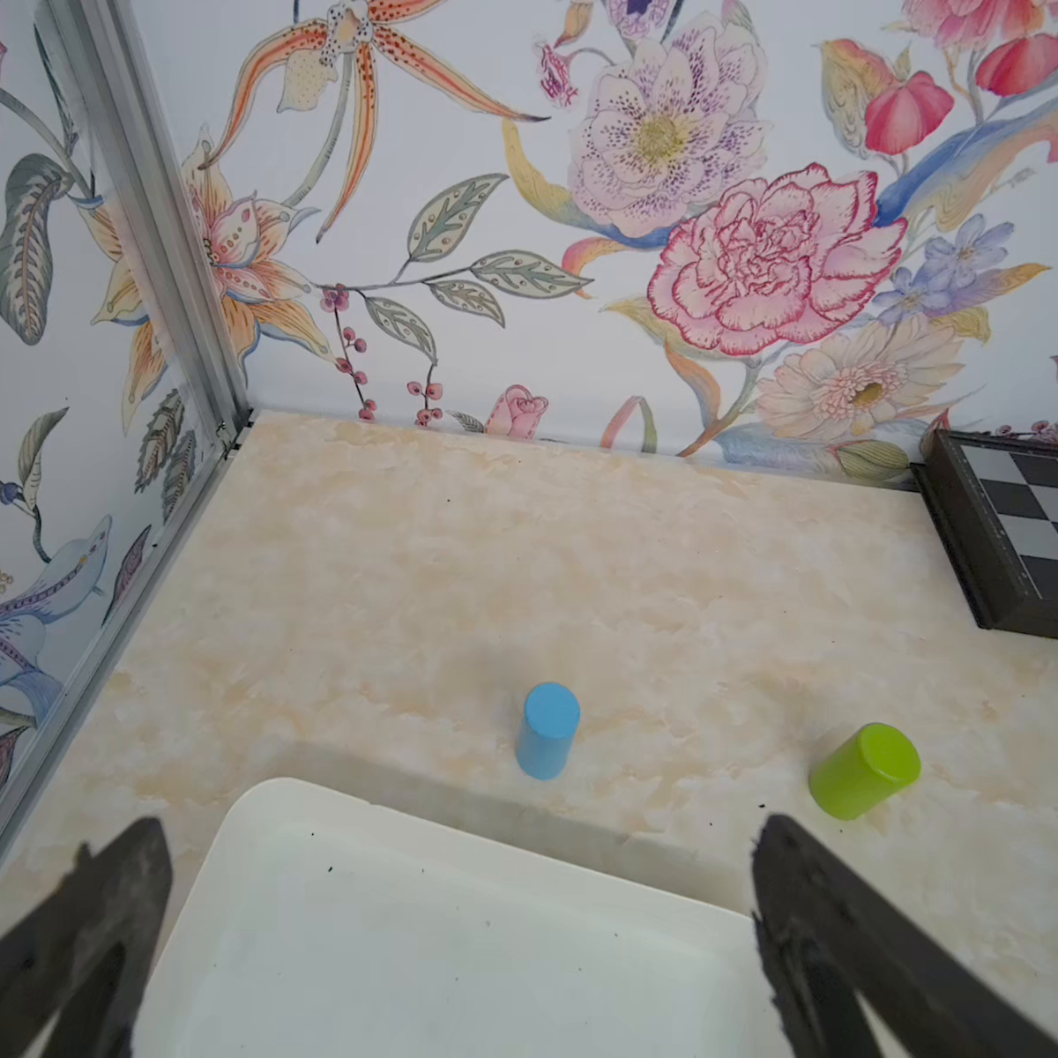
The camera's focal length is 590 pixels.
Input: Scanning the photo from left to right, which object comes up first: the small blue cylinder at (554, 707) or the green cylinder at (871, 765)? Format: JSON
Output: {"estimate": "the small blue cylinder"}
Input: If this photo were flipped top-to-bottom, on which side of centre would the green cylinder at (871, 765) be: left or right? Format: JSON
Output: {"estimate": "right"}
